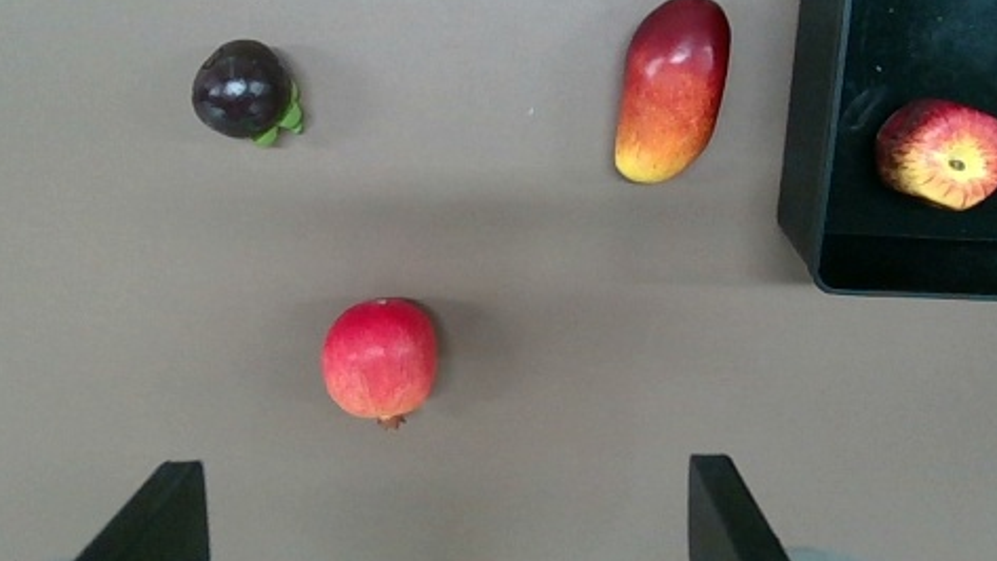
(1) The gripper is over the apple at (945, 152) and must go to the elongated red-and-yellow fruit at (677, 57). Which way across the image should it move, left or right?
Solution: left
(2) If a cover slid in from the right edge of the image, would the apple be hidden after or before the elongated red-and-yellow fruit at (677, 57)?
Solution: before
